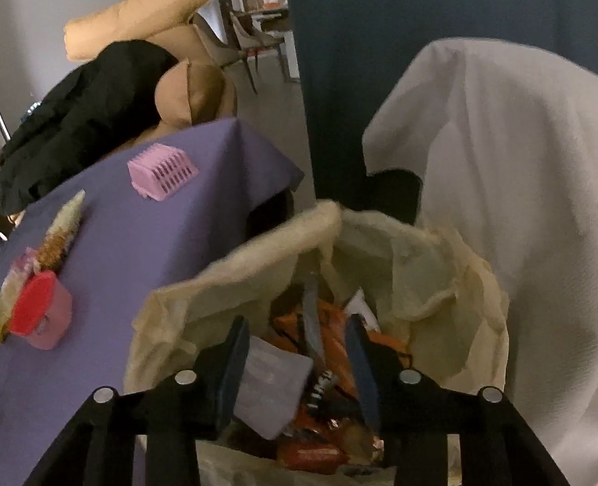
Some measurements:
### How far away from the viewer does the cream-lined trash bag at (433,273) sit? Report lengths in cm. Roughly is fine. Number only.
19

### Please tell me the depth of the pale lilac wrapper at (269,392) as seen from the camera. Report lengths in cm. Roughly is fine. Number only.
18

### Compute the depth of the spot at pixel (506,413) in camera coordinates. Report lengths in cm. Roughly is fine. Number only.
5

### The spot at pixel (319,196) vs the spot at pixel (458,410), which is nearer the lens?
spot at pixel (458,410)

